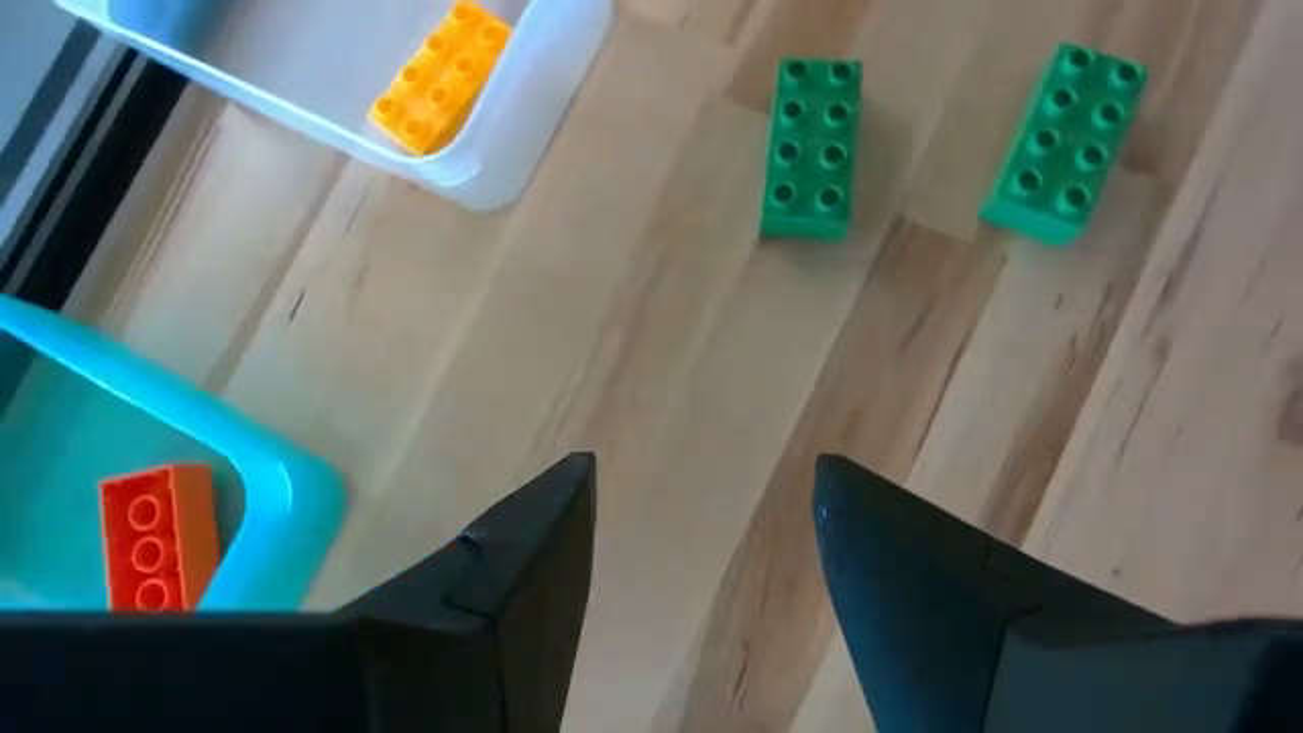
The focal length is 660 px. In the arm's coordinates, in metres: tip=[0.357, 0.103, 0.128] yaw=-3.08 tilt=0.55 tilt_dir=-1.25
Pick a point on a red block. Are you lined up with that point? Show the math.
Red block: at (155, 538)
Spot straight below the gripper: (742, 491)
Gap right in the image: about -0.223 m
Gap up in the image: about -0.018 m
Image right, in the arm's axes = (cos(yaw), sin(yaw)) = (cos(-3.08), sin(-3.08)) = (-0.998, -0.062)
Image up, in the arm's axes = (-sin(yaw), cos(yaw)) = (0.062, -0.998)
Move = gap right * image right + gap up * image up = -0.223 * (-0.998, -0.062) + (-0.018) * (0.062, -0.998) = (0.221, 0.032) m
Goal = tip + move = (0.357, 0.103) + (0.221, 0.032) = (0.578, 0.135) m
Distance to move = sqrt(0.221^2 + 0.032^2) = 0.223 m
Lined up (within 0.02 m)? 0.223 >= 0.02, so no
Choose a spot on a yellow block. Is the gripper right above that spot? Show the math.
Yellow block: at (440, 74)
Spot straight below the gripper: (742, 491)
Gap right in the image: about -0.115 m
Gap up in the image: about 0.163 m
Image right, in the arm's axes = (cos(yaw), sin(yaw)) = (cos(-3.08), sin(-3.08)) = (-0.998, -0.062)
Image up, in the arm's axes = (-sin(yaw), cos(yaw)) = (0.062, -0.998)
Move = gap right * image right + gap up * image up = -0.115 * (-0.998, -0.062) + 0.163 * (0.062, -0.998) = (0.125, -0.156) m
Goal = tip + move = (0.357, 0.103) + (0.125, -0.156) = (0.482, -0.053) m
Distance to move = sqrt(0.125^2 + (-0.156)^2) = 0.200 m
Lined up (within 0.02 m)? 0.200 >= 0.02, so no
